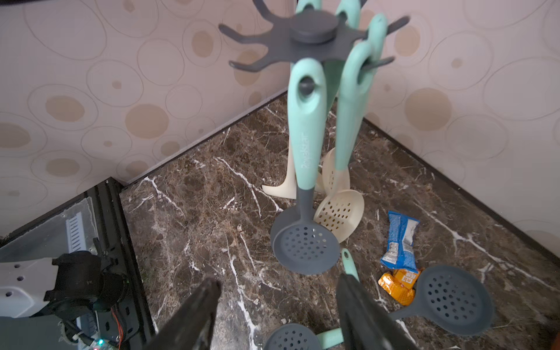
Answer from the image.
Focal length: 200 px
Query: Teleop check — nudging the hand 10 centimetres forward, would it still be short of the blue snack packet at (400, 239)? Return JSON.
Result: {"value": true}
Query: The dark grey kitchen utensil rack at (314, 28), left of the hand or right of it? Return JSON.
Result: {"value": "right"}
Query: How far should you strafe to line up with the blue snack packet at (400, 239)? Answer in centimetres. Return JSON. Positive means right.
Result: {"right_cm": 24.7}
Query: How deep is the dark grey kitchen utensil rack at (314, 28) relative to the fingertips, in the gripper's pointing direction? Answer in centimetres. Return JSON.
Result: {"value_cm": 6.3}
